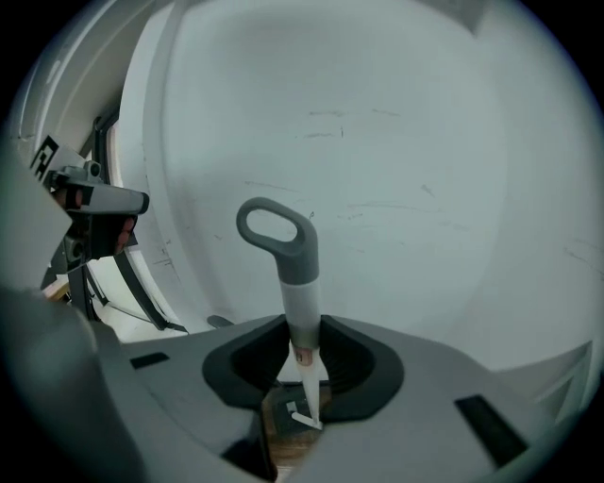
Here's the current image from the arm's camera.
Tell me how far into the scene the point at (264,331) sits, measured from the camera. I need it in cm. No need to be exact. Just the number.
8
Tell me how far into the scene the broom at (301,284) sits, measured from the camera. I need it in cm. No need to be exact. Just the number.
9
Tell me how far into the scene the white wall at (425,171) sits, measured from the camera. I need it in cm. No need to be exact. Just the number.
21
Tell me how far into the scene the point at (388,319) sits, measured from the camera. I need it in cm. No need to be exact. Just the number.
36
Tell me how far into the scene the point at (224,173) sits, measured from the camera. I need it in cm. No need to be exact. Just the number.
22
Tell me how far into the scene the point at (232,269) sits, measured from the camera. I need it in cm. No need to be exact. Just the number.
29
